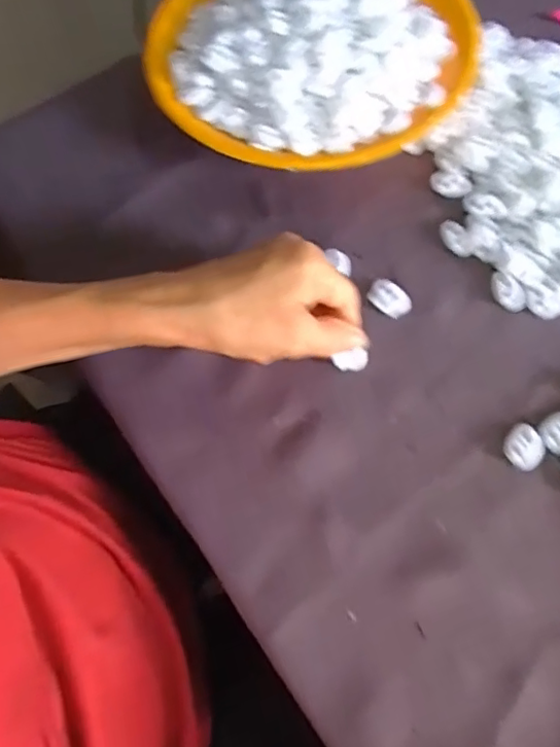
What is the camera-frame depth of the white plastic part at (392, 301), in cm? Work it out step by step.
Edges: (371, 283), (406, 314)
Real span parallel to the image plane ≈ 3.0 cm
Span in pixels = √((406 − 371)² + (314 − 283)²) = 47 px
Focal length ≈ 590 px
Distance from the camera = focal length × real span / span in pixels = 590 × 3.0 / 47 = 37.7 cm
